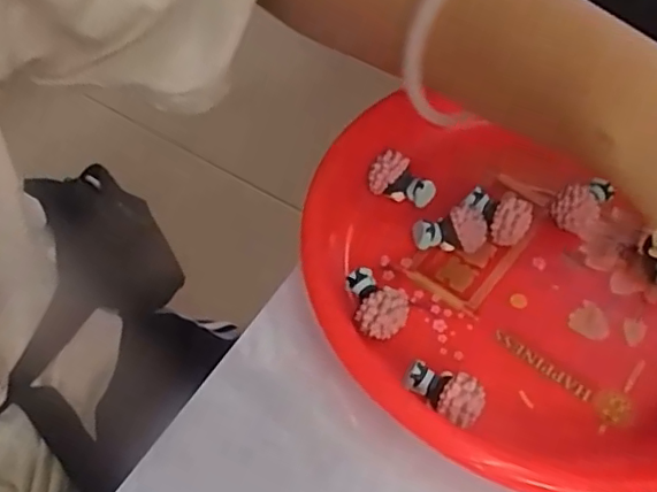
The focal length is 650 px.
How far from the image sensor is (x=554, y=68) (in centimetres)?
18.3

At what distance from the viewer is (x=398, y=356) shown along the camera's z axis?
0.24 metres

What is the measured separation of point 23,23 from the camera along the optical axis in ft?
0.74

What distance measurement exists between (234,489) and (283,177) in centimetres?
110.9

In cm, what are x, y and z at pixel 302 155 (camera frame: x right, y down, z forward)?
(-5.2, -17.8, 128.8)

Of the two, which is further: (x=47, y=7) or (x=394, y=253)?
(x=394, y=253)

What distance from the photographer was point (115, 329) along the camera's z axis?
388 millimetres

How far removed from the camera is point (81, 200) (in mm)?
456

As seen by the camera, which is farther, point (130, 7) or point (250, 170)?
point (250, 170)

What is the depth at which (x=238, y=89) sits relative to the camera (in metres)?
1.30

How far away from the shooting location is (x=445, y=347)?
255 millimetres

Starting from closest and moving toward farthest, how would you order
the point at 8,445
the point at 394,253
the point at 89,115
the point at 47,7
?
the point at 47,7 < the point at 394,253 < the point at 8,445 < the point at 89,115

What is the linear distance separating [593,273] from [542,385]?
2.35 inches

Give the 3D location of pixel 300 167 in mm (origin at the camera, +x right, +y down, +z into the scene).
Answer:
(-55, -155, 1289)

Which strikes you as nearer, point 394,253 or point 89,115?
point 394,253

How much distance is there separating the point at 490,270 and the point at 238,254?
112.9 cm

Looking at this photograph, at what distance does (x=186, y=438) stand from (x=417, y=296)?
0.344 ft

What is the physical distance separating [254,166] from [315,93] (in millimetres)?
203

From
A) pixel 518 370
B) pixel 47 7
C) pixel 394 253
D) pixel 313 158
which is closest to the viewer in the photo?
pixel 47 7

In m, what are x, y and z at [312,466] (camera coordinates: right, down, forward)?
(-0.006, 0.079, 0.234)

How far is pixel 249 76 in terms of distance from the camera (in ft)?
4.22

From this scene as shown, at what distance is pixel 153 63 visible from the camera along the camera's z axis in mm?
284

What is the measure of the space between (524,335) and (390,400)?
0.239 feet
